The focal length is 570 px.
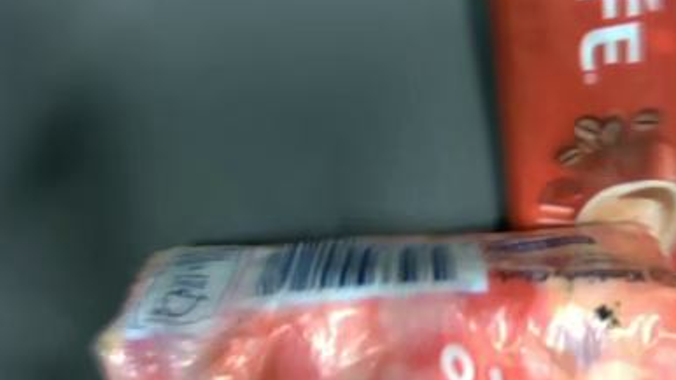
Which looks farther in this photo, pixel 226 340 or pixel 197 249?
pixel 197 249

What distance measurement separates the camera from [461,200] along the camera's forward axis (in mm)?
88

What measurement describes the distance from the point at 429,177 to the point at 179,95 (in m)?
0.038

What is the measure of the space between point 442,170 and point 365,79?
18mm

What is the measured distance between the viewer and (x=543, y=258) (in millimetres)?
65

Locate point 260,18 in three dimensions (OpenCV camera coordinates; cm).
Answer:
(-1.0, -2.3, 7.8)

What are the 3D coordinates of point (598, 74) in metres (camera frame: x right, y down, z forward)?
(0.036, -0.016, 0.074)

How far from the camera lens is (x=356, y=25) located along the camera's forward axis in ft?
0.257

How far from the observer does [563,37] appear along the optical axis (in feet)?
0.240

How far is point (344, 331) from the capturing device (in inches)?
2.46

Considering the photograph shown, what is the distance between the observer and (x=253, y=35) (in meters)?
0.079

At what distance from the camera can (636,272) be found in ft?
0.198

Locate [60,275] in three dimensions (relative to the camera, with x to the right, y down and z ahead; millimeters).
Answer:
(-41, 13, 91)

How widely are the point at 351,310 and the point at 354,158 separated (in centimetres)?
2.9

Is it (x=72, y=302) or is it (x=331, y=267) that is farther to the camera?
(x=72, y=302)

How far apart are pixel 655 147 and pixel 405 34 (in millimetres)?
40

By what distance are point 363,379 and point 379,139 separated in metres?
0.036

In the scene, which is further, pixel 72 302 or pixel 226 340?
pixel 72 302

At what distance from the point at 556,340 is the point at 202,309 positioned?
0.129 ft

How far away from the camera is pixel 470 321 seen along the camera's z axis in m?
0.060

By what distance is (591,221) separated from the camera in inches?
3.18
